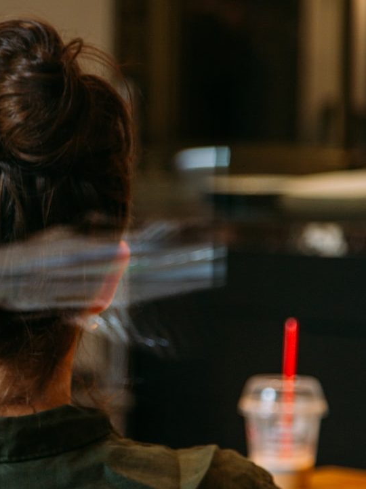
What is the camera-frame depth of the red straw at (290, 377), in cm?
276.6
